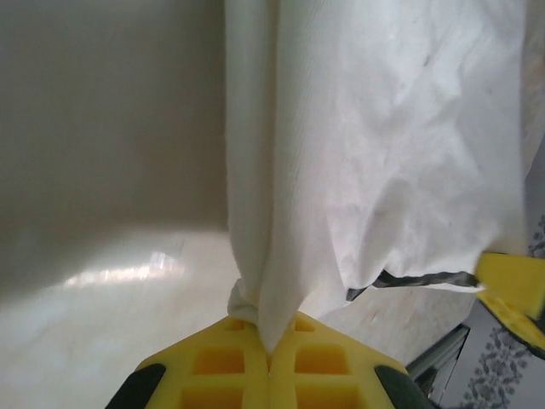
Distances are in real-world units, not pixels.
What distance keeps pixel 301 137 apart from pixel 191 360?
0.05 metres

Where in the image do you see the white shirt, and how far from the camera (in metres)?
[383,153], 0.178 metres

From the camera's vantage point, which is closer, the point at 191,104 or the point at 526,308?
the point at 191,104

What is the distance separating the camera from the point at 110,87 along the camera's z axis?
8.6 cm

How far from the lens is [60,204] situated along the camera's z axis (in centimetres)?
8.7

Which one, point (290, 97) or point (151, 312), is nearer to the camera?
point (290, 97)

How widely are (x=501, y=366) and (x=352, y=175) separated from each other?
28.34 inches

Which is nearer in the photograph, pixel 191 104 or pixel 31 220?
pixel 31 220

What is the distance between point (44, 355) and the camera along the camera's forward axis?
0.10 m

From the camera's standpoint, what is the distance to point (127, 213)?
100 millimetres

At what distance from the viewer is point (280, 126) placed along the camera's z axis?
0.252 feet

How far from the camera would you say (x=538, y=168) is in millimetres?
622

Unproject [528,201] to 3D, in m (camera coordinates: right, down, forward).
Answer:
(0.498, -0.011, 0.631)

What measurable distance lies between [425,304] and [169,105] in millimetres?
375

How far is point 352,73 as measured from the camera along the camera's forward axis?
0.490 ft

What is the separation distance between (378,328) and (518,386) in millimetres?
562

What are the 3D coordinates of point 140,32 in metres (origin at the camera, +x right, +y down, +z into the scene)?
(-0.033, -0.046, 0.087)

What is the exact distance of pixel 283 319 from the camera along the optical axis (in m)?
0.08
